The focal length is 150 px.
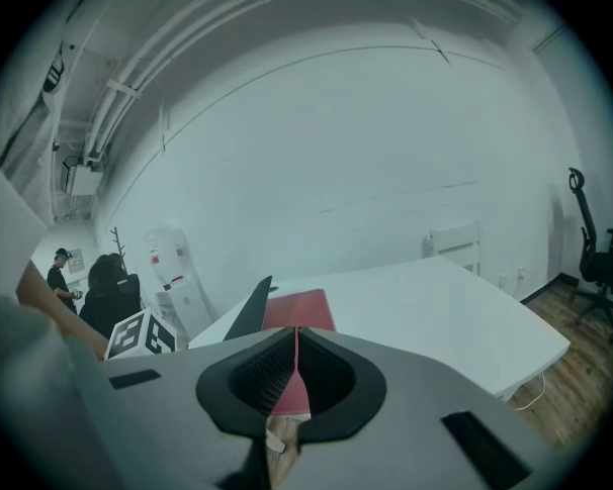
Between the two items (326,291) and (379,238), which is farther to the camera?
(379,238)

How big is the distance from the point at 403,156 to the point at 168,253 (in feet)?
5.547

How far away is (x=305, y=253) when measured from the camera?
874 millimetres

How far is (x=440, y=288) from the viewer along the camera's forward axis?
1.173 ft

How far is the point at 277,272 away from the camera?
0.930 m

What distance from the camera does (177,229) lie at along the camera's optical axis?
41.09 inches

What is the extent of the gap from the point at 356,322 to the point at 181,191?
145.4 cm

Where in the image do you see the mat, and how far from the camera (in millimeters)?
(298, 306), 493 millimeters

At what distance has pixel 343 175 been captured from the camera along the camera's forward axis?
76.4cm

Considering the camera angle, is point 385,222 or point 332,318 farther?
point 385,222

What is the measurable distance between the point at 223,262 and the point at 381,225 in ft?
3.444

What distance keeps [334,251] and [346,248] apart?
0.225 ft

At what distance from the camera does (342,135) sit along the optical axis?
2.379ft

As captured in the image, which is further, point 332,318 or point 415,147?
point 415,147

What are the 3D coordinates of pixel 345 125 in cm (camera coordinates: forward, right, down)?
(71.1, 21.4, -65.4)

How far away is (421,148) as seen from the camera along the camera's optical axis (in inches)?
25.33

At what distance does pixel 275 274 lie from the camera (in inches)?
36.82

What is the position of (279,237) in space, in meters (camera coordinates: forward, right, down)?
(0.891, -0.157, -0.042)
